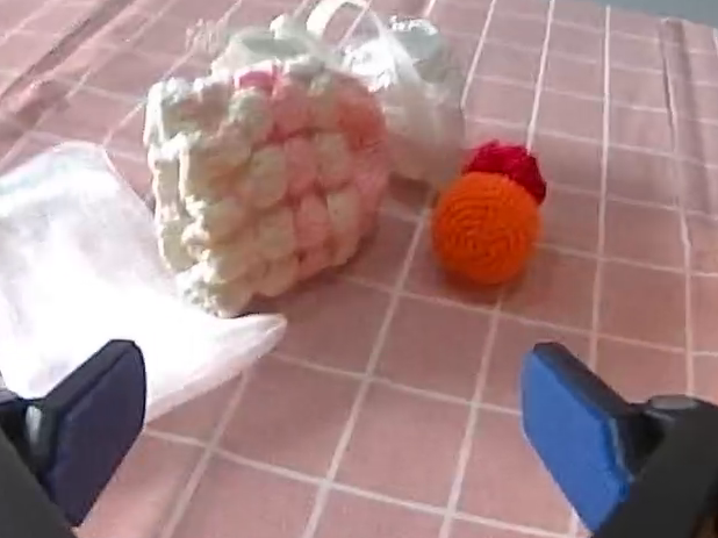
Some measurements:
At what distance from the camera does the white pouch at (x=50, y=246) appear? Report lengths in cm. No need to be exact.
approximately 33 centimeters
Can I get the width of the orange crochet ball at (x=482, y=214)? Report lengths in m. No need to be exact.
approximately 0.04 meters
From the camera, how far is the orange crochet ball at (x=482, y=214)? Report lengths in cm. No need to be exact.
approximately 32 centimeters
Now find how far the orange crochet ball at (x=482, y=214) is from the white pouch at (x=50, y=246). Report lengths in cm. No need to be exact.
approximately 17 centimeters
